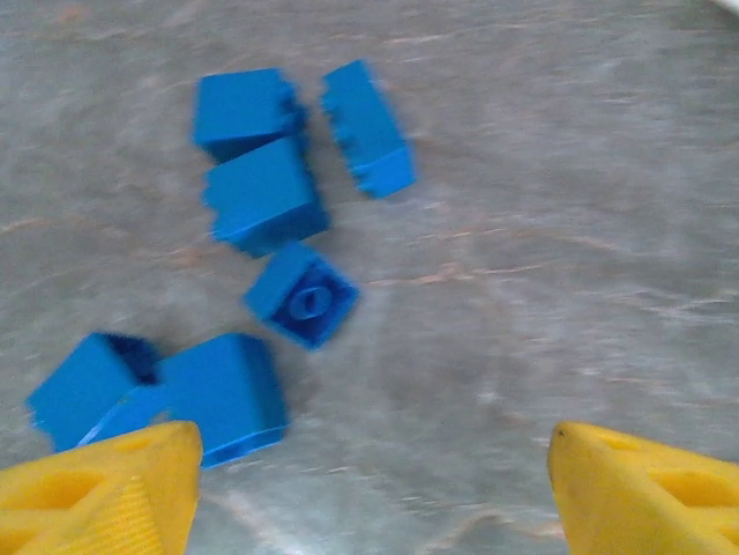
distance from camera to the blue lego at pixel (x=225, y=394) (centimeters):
16
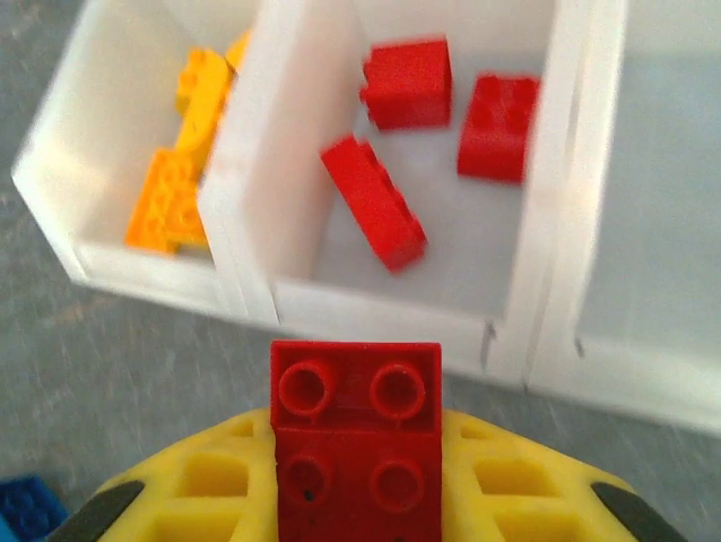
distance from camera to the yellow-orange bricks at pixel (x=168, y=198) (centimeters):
26
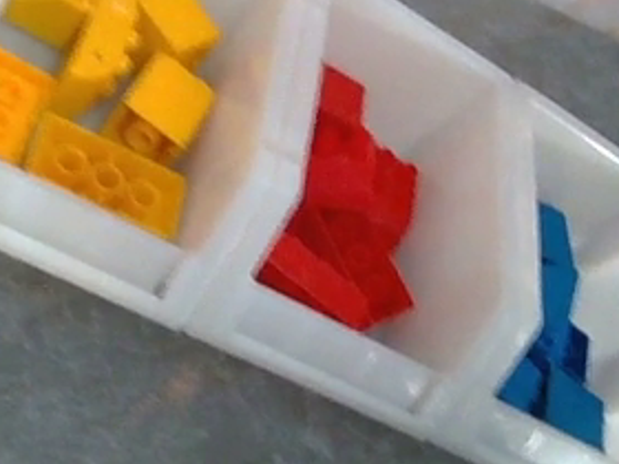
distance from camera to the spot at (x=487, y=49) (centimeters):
61
